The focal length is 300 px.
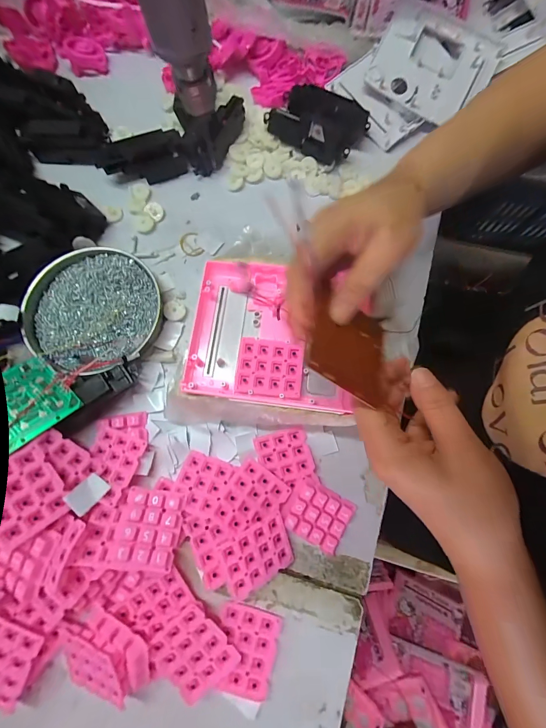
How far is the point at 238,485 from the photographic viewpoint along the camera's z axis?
0.271 meters

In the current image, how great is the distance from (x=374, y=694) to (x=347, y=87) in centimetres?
95.5

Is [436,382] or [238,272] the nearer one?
[436,382]

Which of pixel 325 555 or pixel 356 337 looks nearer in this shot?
pixel 356 337

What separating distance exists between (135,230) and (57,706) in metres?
0.446

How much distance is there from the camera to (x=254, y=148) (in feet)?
1.231

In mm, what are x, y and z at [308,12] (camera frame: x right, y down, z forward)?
(48, -472, 408)

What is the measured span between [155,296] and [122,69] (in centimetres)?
35.9

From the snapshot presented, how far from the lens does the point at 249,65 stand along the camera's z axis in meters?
0.408

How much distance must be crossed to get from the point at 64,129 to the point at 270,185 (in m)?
0.241

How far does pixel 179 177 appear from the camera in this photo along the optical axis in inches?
14.70

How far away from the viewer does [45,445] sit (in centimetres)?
25.5

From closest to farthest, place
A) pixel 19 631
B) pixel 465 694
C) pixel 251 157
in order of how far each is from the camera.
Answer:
pixel 19 631
pixel 251 157
pixel 465 694

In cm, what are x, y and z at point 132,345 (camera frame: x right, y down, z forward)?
(-14.7, -1.9, 31.6)

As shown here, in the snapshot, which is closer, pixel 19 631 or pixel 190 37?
pixel 190 37

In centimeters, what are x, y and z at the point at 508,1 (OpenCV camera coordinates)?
(31.3, -48.3, 40.4)

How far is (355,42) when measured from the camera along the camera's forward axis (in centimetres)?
39.6

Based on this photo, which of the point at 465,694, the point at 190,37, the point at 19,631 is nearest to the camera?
the point at 190,37

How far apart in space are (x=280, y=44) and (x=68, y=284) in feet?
1.317

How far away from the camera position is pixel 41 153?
0.360 metres

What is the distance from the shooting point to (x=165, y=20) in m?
0.160

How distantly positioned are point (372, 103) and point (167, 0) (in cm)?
32.3

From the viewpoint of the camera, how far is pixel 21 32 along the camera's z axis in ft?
1.355
